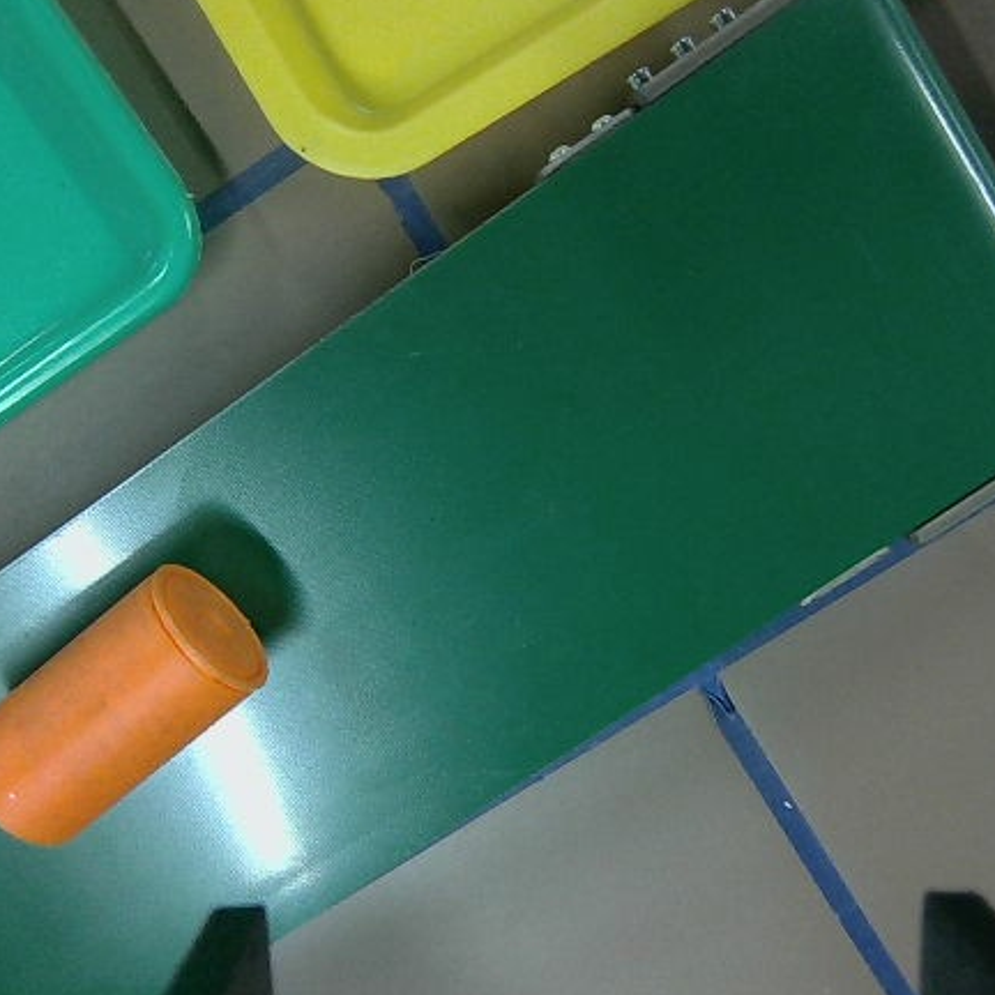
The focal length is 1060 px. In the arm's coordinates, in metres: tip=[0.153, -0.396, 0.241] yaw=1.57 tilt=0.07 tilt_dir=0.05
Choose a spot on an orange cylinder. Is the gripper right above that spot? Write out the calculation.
Orange cylinder: at (169, 657)
Where the gripper would land: (546, 636)
Error right in the image ≈ -0.109 m
Error up in the image ≈ 0.003 m
Image right, in the arm's axes = (cos(yaw), sin(yaw)) = (cos(1.57), sin(1.57)) = (0.001, 1.000)
Image up, in the arm's axes = (-sin(yaw), cos(yaw)) = (-1.000, 0.001)
Move = error right * image right + error up * image up = -0.109 * (0.001, 1.000) + 0.003 * (-1.000, 0.001) = (-0.003, -0.109) m
New position = tip + move = (0.153, -0.396) + (-0.003, -0.109) = (0.150, -0.505) m
Length of the move = sqrt((-0.003)^2 + (-0.109)^2) = 0.109 m
Lined up (within 0.02 m)? 0.109 >= 0.02, so no
